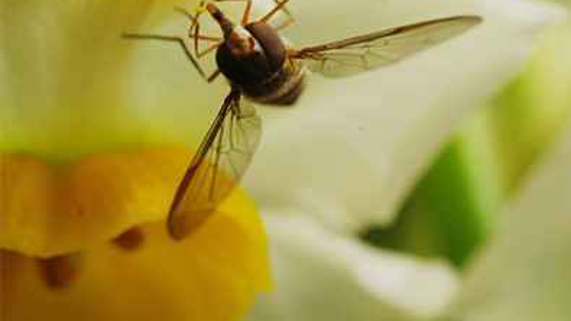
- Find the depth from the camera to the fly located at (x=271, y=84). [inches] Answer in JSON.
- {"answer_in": 4.2}
